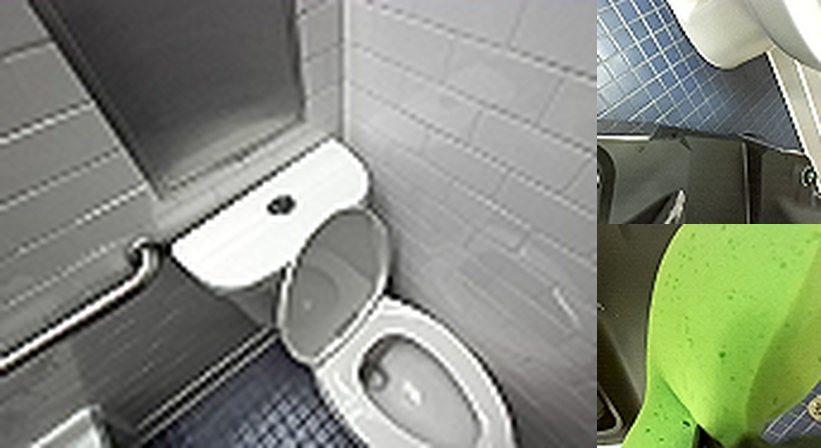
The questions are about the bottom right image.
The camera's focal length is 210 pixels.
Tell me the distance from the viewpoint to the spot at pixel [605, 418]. ~34.0 centimeters.
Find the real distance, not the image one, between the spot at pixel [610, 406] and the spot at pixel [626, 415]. ~4.0 centimeters.
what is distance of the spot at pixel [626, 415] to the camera ~35.3 centimeters.
